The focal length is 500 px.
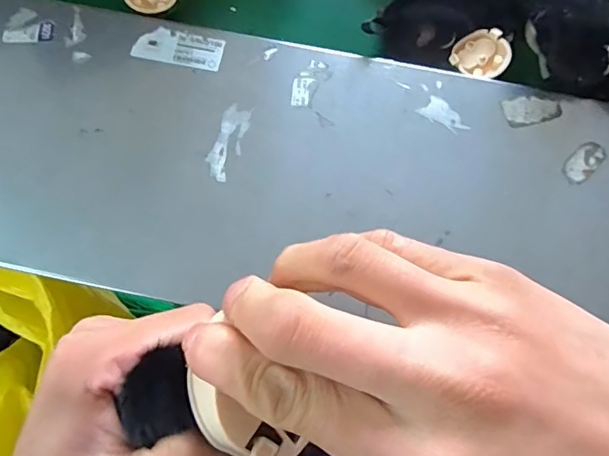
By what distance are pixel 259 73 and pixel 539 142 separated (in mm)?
246

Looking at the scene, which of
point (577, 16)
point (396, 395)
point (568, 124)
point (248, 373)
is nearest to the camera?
point (396, 395)

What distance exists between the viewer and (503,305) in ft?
0.476

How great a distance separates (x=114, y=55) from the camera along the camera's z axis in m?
0.428

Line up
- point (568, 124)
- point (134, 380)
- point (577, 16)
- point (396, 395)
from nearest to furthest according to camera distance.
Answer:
point (396, 395) → point (134, 380) → point (577, 16) → point (568, 124)

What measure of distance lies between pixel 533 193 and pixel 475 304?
0.302 metres

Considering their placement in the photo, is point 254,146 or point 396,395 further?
point 254,146

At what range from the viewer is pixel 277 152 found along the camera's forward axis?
0.414 meters

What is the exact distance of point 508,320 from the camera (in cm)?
14.1

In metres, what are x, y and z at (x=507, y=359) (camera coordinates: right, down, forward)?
(0.053, 0.034, 0.133)

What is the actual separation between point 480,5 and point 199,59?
0.250 metres

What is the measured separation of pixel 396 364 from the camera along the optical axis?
132mm

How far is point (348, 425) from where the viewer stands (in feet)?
0.456

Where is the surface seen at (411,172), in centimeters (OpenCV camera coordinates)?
(8.9, -4.7, 41.0)

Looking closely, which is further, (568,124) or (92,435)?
(568,124)

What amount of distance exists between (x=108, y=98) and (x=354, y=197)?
229 mm

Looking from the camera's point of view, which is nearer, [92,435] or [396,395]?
[396,395]

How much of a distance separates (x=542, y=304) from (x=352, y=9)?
1.289 feet

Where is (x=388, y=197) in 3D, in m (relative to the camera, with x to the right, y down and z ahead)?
(0.069, -0.027, 0.407)

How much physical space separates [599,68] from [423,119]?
148mm

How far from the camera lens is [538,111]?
1.380ft

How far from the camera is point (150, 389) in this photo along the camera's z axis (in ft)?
0.591

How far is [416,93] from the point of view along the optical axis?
42.2cm
